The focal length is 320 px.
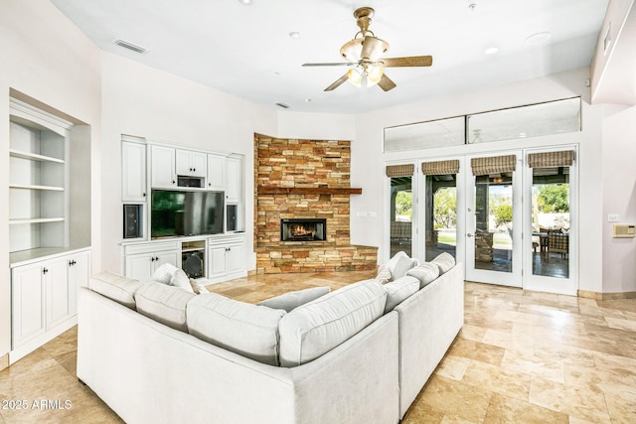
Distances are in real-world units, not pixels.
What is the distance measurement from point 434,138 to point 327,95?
2141 mm

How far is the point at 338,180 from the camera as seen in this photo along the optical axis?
695 centimetres

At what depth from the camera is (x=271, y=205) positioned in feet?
21.8

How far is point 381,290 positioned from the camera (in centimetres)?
186

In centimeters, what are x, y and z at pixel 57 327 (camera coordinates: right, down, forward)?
(-260, 115, 318)

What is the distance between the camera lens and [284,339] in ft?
4.22

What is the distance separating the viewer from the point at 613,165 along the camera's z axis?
4.45 meters

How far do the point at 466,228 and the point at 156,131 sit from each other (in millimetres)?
5265

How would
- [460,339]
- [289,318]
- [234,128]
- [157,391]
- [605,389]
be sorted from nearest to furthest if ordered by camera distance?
[289,318]
[157,391]
[605,389]
[460,339]
[234,128]

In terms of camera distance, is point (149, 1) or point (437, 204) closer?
point (149, 1)

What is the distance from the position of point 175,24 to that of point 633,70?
199 inches

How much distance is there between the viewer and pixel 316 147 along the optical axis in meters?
6.86

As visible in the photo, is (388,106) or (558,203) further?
(388,106)

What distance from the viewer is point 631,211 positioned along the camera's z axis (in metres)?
4.48

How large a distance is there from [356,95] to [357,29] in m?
2.10

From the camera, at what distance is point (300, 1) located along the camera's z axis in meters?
3.15

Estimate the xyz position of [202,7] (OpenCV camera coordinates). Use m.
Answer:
(-1.18, -2.08, 3.23)

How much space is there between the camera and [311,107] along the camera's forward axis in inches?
252

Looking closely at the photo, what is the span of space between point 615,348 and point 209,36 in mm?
5309

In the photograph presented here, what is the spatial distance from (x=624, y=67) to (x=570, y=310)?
9.36ft

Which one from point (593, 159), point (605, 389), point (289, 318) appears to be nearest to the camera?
point (289, 318)

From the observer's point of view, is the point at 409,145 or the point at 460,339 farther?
the point at 409,145

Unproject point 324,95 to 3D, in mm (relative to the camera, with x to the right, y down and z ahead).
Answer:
(116, -2095, 5734)
